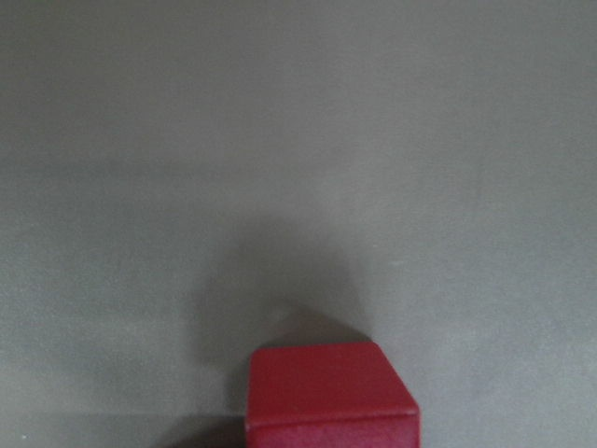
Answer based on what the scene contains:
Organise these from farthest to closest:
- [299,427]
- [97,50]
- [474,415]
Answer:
[474,415] → [97,50] → [299,427]

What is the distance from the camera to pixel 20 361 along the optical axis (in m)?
0.163

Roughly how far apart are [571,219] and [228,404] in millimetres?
155

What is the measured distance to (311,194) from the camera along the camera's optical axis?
163 millimetres

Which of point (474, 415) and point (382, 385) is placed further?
point (474, 415)

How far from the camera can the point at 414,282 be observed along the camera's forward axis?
0.562 feet

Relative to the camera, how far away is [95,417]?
16.9 cm

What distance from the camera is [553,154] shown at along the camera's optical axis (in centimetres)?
16.9

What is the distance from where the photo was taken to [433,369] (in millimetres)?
177

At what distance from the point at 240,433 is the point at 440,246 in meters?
0.109

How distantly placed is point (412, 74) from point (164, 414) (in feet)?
0.531

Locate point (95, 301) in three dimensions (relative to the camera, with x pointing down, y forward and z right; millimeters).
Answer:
(28, 162, -76)

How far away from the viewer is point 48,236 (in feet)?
0.517

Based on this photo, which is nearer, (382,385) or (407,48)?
(382,385)

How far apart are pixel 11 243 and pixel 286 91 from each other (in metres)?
0.114

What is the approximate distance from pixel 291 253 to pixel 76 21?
0.363 feet

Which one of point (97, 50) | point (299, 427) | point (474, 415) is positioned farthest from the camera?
point (474, 415)

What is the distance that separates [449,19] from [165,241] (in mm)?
133

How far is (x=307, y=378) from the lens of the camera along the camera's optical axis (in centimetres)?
14.1

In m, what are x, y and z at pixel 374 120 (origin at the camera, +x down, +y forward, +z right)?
(-0.039, 0.161, 0.028)

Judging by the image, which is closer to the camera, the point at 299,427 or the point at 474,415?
the point at 299,427

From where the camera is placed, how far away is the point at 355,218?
16.6 centimetres

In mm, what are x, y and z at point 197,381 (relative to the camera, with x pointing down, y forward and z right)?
(61, 170, -40)
